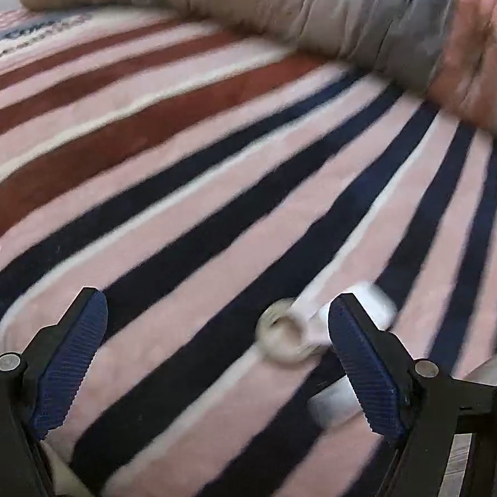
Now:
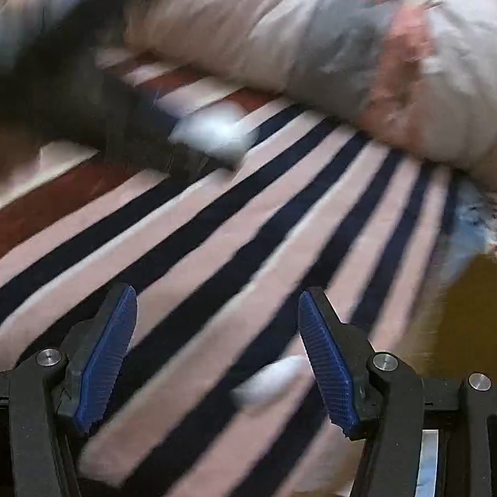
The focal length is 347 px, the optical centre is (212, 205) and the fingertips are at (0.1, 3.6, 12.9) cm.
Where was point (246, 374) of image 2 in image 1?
[330, 381]
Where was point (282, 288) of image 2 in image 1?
[370, 270]
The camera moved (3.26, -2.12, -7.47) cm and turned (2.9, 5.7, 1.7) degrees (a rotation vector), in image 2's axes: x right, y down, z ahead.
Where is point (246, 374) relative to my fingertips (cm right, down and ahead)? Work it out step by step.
In image 1: (330, 381)
Lens distortion: too large to triangulate
Depth by eye: about 27.3 cm
Right of the camera: about 2.9 cm
Down from the camera: about 14.7 cm
From the fingertips = (right, down, depth) - fingertips = (2.9, 14.7, 27.3) - (0.1, 3.6, 12.9) = (2.8, 11.1, 14.4) cm
Between the fingers? no
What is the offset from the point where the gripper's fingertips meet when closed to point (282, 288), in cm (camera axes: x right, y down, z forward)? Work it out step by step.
In image 1: (370, 270)
Lens distortion: too large to triangulate
Depth by eye: about 34.8 cm
Right of the camera: about 7.3 cm
Down from the camera: about 8.7 cm
From the fingertips = (right, down, depth) - fingertips = (7.3, 8.7, 34.8) - (0.1, 3.6, 12.9) = (7.2, 5.1, 21.9) cm
Between the fingers? no
